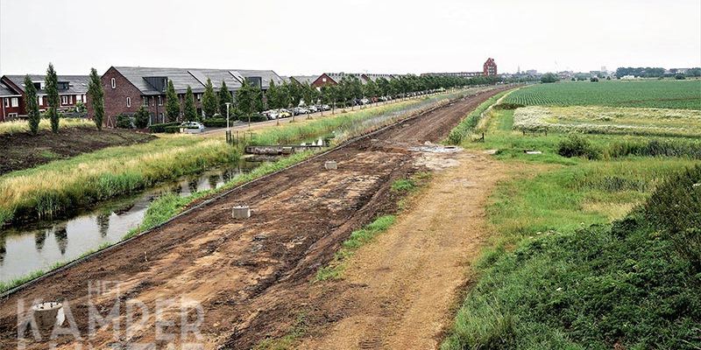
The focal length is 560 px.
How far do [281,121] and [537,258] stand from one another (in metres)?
52.5

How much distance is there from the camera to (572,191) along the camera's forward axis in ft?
64.1

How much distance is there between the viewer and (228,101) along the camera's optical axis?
2296 inches

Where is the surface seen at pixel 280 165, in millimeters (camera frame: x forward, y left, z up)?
(30484, 3797, 502)

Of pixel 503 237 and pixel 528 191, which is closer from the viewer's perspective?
pixel 503 237

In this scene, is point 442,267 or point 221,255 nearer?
point 442,267

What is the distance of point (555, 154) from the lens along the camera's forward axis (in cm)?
2964

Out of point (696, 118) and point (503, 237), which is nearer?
point (503, 237)

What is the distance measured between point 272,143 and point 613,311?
3733 centimetres

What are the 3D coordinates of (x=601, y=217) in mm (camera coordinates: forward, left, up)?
(14859, -6670, -1129)

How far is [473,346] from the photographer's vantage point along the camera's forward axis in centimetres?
801

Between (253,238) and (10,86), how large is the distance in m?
58.7

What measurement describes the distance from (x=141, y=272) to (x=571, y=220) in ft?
35.8

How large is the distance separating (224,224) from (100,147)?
2572cm

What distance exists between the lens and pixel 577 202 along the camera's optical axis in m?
17.2

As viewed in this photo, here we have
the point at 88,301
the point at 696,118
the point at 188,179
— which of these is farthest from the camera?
the point at 696,118

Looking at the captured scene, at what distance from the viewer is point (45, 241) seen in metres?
18.8

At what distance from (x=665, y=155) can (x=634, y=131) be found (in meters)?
15.6

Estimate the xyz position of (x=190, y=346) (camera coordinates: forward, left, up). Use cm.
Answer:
(938, 268, -287)

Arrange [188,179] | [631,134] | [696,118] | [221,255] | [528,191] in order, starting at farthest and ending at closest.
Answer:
[696,118] → [631,134] → [188,179] → [528,191] → [221,255]

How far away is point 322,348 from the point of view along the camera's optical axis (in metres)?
8.79

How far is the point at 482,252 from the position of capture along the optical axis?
500 inches

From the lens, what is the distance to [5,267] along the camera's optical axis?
638 inches
